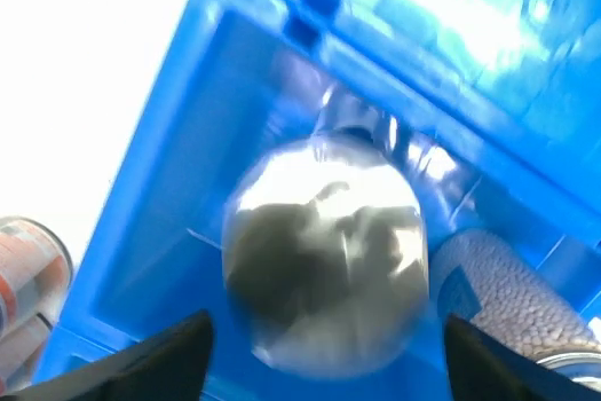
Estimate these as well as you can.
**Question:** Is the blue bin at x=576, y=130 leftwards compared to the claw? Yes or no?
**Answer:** No

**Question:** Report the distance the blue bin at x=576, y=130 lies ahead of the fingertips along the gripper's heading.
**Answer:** The forward distance from the fingertips along the approach axis to the blue bin at x=576, y=130 is 142 mm.

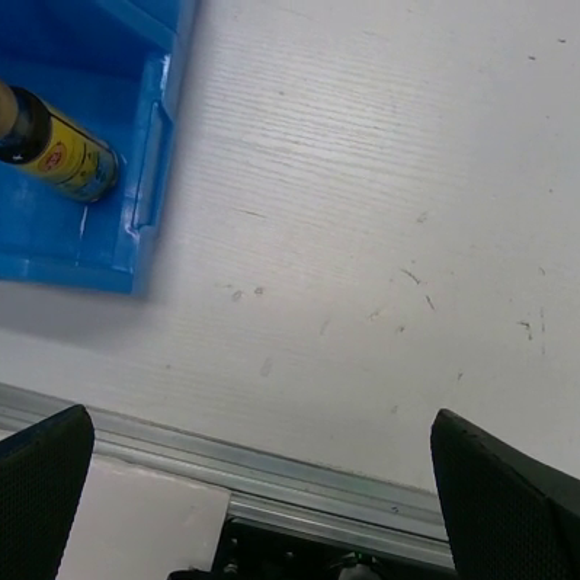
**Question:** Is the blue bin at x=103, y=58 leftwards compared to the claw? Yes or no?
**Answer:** Yes

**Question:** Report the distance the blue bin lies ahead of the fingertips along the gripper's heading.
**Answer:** The forward distance from the fingertips along the approach axis to the blue bin is 273 mm.

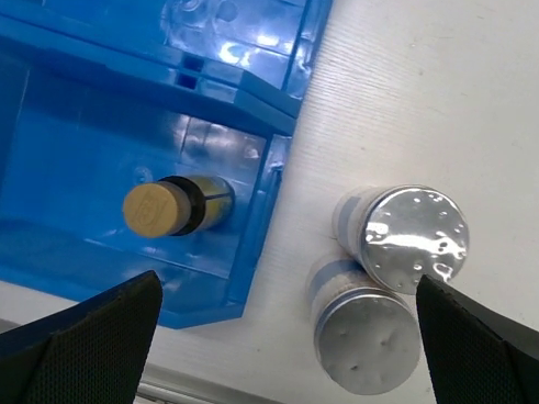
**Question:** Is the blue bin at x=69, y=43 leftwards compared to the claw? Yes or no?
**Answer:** Yes

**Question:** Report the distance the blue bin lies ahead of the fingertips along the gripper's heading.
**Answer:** The forward distance from the fingertips along the approach axis to the blue bin is 156 mm.

